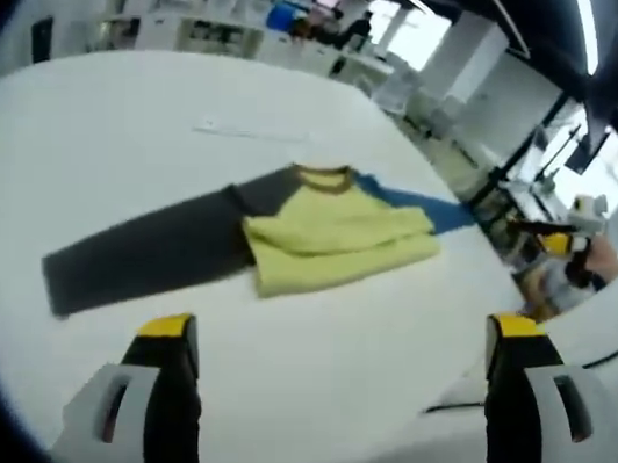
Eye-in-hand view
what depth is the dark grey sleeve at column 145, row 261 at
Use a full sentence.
Seen from the camera, the dark grey sleeve at column 145, row 261 lies at a depth of 250 millimeters.
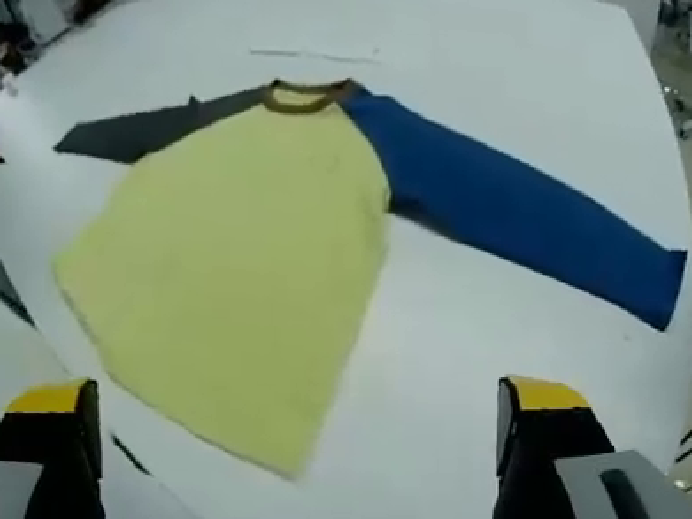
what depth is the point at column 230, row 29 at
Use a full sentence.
Seen from the camera, the point at column 230, row 29 lies at a depth of 717 millimeters.
